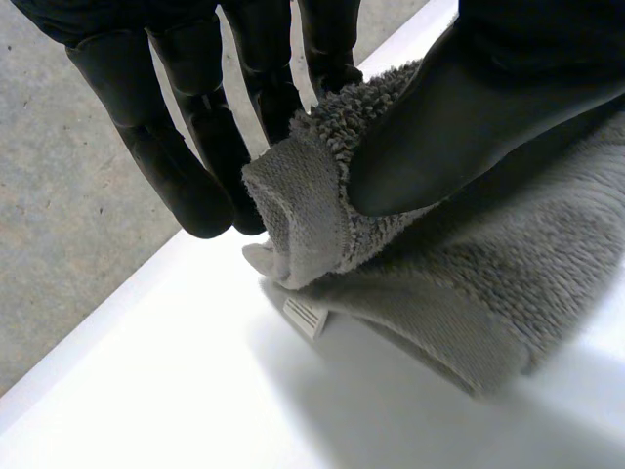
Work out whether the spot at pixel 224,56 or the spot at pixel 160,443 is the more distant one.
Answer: spot at pixel 224,56
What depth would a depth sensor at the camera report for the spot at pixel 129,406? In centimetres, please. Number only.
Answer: 29.0
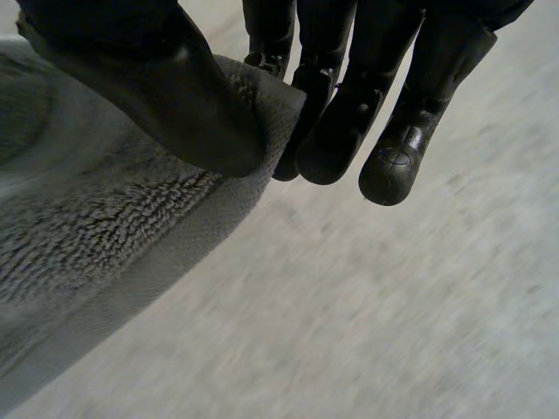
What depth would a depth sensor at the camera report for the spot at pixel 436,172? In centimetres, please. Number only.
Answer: 56.9
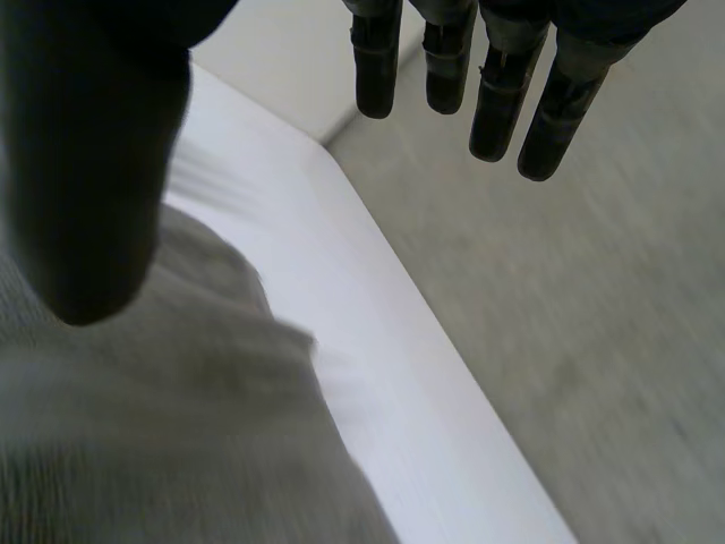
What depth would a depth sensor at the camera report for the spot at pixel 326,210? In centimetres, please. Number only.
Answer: 63.6
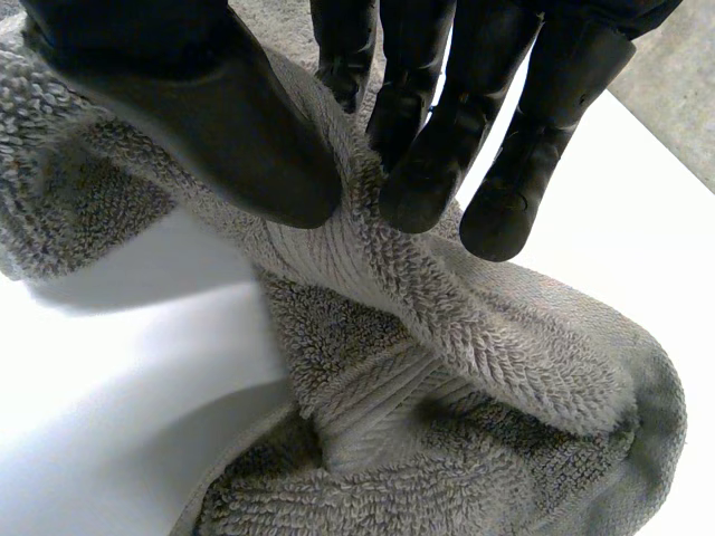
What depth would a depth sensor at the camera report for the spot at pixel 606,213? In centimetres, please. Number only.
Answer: 42.6
